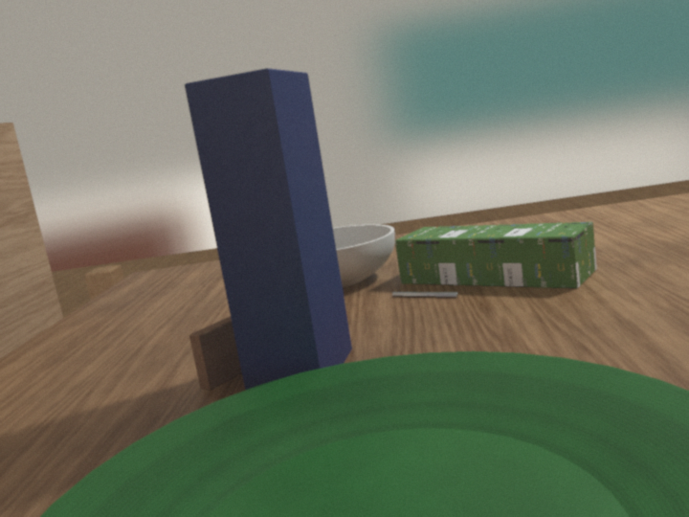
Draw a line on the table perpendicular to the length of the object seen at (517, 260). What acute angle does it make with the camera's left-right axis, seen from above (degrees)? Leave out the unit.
52
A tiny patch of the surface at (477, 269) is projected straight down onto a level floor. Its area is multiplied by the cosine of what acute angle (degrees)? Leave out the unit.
90
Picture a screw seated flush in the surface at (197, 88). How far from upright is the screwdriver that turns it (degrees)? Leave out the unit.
90
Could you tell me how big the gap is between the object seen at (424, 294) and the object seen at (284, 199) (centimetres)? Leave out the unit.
10.8
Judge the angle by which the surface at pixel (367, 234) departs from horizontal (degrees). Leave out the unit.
80
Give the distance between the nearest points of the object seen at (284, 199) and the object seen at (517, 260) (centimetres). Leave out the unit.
14.2
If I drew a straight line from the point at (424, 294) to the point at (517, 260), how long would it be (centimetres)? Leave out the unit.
7.4
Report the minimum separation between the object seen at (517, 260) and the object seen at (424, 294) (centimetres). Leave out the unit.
2.8
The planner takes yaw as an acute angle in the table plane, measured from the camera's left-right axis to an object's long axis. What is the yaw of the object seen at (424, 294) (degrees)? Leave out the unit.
32
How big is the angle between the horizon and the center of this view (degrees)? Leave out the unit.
12
